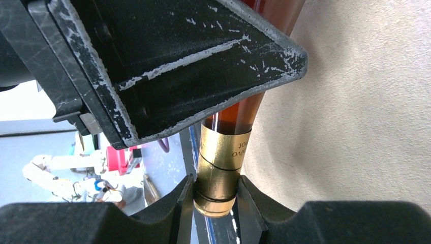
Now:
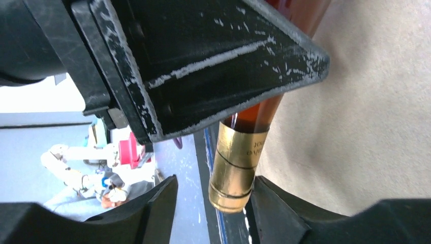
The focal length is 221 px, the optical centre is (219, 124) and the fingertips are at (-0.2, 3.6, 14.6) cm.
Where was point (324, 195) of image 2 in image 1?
[305, 192]
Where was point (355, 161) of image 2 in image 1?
[333, 157]
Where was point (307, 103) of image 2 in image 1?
[287, 102]
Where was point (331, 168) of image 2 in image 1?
[311, 165]
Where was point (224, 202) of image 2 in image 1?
[210, 207]
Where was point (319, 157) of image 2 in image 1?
[300, 155]
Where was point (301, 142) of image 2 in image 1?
[283, 140]
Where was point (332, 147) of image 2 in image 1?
[311, 144]
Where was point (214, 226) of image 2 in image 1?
[203, 229]
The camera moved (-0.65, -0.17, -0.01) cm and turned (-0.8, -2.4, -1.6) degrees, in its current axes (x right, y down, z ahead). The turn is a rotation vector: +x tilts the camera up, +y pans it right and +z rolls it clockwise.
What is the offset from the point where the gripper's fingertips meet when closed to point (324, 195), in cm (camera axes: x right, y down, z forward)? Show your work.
Same point in image 1: (305, 192)
Lens distortion: small
With the camera's turn undone = (305, 192) rotated by (0.8, 2.4, 1.6) degrees = (314, 192)
Disparity in x = 314 - 324 = -10 px
Pixels from centre = 314 - 219 = 95 px
Depth = (focal length · move right - pixels from centre · move ahead) / disparity = (221 · (-0.65) - 95 · (-0.01)) / (-10) = (-143.65 - (-0.95)) / (-10) = -142.7 / (-10) = 14.3 cm
Right of the camera = (x - centre x) · depth / focal length = (324 - 219) · 14.3 / 221 = 6.8 cm
Down from the camera = (y - centre y) · depth / focal length = (195 - 124) · 14.3 / 221 = 4.6 cm
Offset = (right, down, depth) - fingertips = (6.8, 4.6, 14.3) - (-0.2, 3.6, 14.6) = (7.0, 1.0, -0.3) cm
Between the fingers? no
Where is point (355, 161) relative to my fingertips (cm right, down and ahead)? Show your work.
Same point in image 1: (333, 157)
Lens distortion: small
With the camera's turn undone = (333, 157) rotated by (0.8, 2.4, 1.6) degrees = (344, 158)
Disparity in x = 344 - 355 = -11 px
Pixels from centre = 344 - 219 = 125 px
Depth = (focal length · move right - pixels from centre · move ahead) / disparity = (221 · (-0.65) - 125 · (-0.01)) / (-11) = (-143.65 - (-1.25)) / (-11) = -142.4 / (-11) = 12.9 cm
Right of the camera = (x - centre x) · depth / focal length = (355 - 219) · 12.9 / 221 = 7.9 cm
Down from the camera = (y - centre y) · depth / focal length = (161 - 124) · 12.9 / 221 = 2.2 cm
Offset = (right, down, depth) - fingertips = (7.9, 2.2, 12.9) - (-0.2, 3.6, 14.6) = (8.1, -1.4, -1.7) cm
Between the fingers? no
